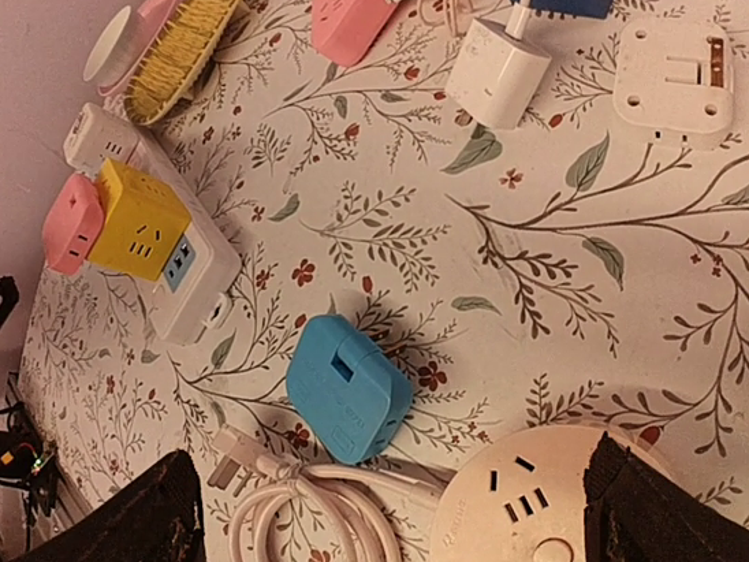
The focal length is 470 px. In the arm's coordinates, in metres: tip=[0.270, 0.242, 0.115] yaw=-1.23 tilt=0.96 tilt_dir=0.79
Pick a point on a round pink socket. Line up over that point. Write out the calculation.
Round pink socket: pixel (550, 518)
Where the gripper would land: (507, 453)
Gap right in the image ~ 0.016 m
Gap up in the image ~ -0.026 m
Image right, in the arm's axes = (cos(yaw), sin(yaw)) = (cos(-1.23), sin(-1.23)) = (0.334, -0.942)
Image up, in the arm's axes = (-sin(yaw), cos(yaw)) = (0.942, 0.334)
Move = gap right * image right + gap up * image up = 0.016 * (0.334, -0.942) + (-0.026) * (0.942, 0.334) = (-0.019, -0.024) m
New position = tip + move = (0.270, 0.242) + (-0.019, -0.024) = (0.251, 0.218) m
Distance to move = sqrt((-0.019)**2 + (-0.024)**2) = 0.031 m
Lined up before moving (within 0.02 m)? 0.031 >= 0.02, so no
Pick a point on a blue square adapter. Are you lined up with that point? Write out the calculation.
Blue square adapter: pixel (345, 384)
Where the gripper would land: (507, 453)
Gap right in the image ~ -0.075 m
Gap up in the image ~ 0.032 m
Image right, in the arm's axes = (cos(yaw), sin(yaw)) = (cos(-1.23), sin(-1.23)) = (0.334, -0.942)
Image up, in the arm's axes = (-sin(yaw), cos(yaw)) = (0.942, 0.334)
Move = gap right * image right + gap up * image up = -0.075 * (0.334, -0.942) + 0.032 * (0.942, 0.334) = (0.005, 0.081) m
New position = tip + move = (0.270, 0.242) + (0.005, 0.081) = (0.275, 0.323) m
Distance to move = sqrt(0.005**2 + 0.081**2) = 0.081 m
Lined up (within 0.02 m)? 0.081 >= 0.02, so no
